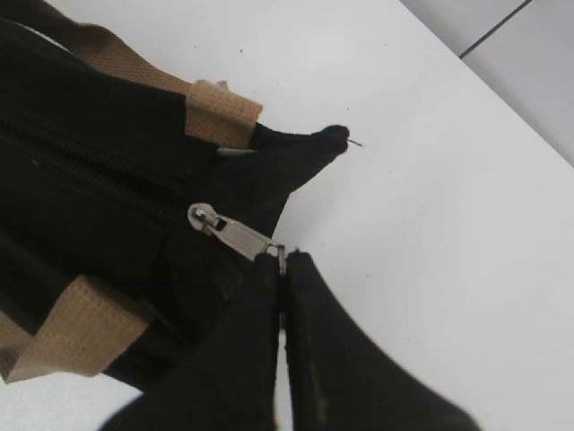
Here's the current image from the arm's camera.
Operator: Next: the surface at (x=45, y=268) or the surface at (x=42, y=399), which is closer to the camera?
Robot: the surface at (x=45, y=268)
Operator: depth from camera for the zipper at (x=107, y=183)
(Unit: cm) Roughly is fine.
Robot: 14 cm
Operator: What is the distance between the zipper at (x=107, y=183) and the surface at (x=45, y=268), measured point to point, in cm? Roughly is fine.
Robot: 3 cm
